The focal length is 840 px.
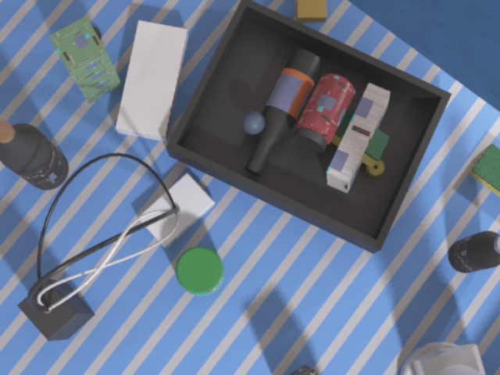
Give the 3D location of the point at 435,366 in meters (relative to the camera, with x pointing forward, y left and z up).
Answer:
(1.303, -0.289, -0.279)

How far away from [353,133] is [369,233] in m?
0.19

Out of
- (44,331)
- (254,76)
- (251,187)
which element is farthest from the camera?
(254,76)

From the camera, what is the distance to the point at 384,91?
4.662 feet

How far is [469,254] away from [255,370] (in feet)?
1.35

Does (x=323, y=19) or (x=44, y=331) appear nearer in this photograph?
(x=44, y=331)

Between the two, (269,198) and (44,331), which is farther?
(269,198)

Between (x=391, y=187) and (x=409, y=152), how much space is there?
2.80 inches

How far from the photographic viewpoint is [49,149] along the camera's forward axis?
132.8 cm

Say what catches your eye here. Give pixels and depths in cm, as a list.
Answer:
- ball (253, 123): 142.2 cm
- box (86, 59): 132.6 cm

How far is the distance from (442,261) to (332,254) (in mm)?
194

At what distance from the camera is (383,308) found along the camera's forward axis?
1.46 metres

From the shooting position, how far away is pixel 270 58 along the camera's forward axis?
1.52 metres

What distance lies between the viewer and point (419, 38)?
235.2 cm

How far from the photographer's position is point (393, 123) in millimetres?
1507

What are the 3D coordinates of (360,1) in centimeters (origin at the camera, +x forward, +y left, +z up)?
(236.6, -31.2, 52.4)

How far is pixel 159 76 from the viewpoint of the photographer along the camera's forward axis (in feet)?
4.83

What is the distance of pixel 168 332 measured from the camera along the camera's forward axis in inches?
56.78
